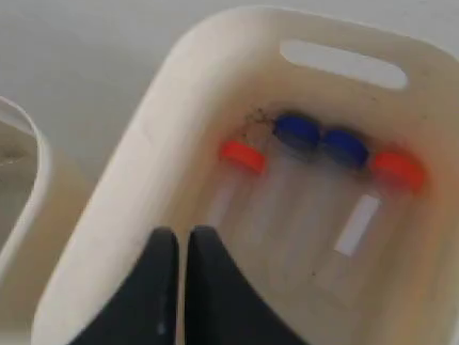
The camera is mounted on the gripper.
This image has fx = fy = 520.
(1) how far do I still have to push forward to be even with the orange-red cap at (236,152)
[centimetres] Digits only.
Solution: 27
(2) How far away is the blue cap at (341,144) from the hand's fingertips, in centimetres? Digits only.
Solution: 29
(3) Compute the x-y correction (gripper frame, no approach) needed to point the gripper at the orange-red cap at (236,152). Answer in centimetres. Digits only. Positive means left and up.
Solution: (-4, -9)
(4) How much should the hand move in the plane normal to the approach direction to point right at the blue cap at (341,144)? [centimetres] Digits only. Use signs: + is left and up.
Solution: (-12, -8)
